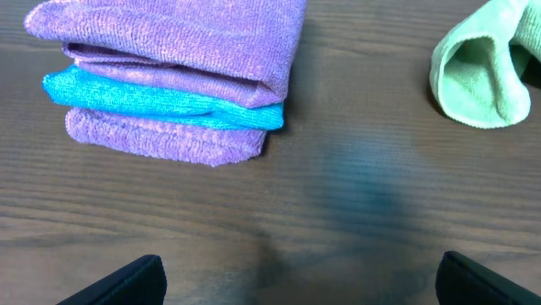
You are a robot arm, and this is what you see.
The gripper is lined up with the cloth at pixel (x=218, y=41) once it moves 42 mm to the left and 60 mm up.
The gripper's remaining advance to be level with the cloth at pixel (x=218, y=41) is 106 mm.
